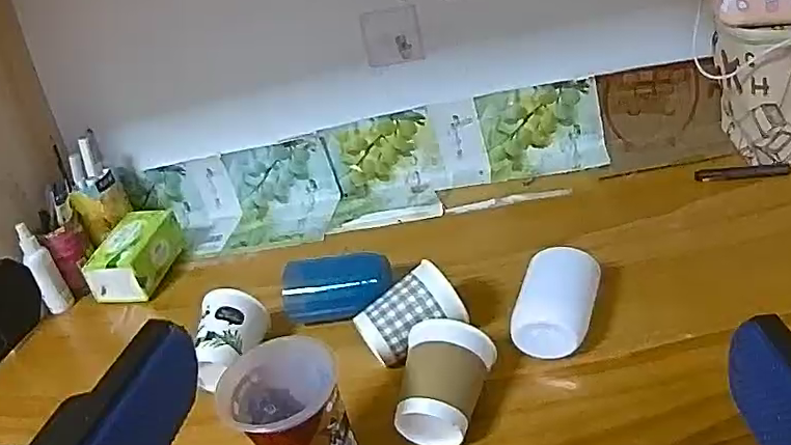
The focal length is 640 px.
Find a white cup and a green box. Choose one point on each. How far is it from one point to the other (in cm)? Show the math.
White cup: at (562, 277), depth ~ 52.8 cm
Green box: at (130, 263), depth ~ 70.5 cm
Gap across the image ~ 49.8 cm
Depth gap = 70.5 - 52.8 = 17.7 cm
Total distance = sqrt(gap across the image**2 + depth gap**2) = sqrt(49.8**2 + 17.7**2) = 52.9 cm
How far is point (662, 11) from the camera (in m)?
0.773
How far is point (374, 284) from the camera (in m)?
0.602
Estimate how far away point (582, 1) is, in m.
0.773
